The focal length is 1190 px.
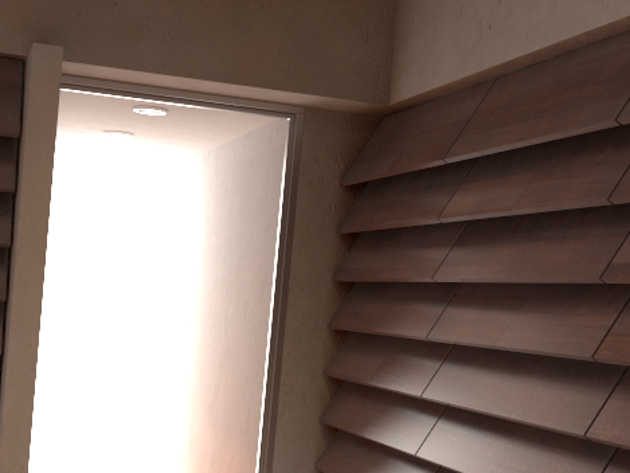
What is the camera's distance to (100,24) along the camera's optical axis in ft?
14.0

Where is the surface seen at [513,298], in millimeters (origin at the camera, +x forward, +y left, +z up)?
(3478, -570, -182)

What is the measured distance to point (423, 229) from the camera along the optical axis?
422cm

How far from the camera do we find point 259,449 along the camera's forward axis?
4.70 m

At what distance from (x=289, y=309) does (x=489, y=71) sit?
1340mm

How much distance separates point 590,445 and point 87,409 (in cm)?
214

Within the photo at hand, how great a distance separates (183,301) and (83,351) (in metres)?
0.43

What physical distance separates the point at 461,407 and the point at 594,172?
858 millimetres

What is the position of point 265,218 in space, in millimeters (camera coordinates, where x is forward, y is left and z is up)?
(4733, 198, 70)

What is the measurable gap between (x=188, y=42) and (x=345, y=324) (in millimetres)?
1204

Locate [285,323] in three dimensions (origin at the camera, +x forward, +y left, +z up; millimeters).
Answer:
(4716, 117, -344)

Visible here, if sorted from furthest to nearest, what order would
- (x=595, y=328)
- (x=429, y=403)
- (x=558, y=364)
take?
(x=429, y=403) → (x=558, y=364) → (x=595, y=328)

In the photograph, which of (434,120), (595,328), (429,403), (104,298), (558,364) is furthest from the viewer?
(104,298)

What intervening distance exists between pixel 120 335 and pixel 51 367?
0.95 ft

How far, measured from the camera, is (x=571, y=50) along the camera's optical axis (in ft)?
11.5

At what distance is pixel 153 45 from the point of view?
4.33 meters

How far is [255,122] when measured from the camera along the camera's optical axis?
474 cm

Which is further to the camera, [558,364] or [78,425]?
[78,425]

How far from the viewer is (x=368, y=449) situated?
14.4 feet

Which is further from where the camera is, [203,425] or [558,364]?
[203,425]

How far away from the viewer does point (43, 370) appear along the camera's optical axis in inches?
175

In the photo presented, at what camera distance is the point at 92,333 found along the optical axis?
4503mm

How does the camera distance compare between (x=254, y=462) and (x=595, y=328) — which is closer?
(x=595, y=328)
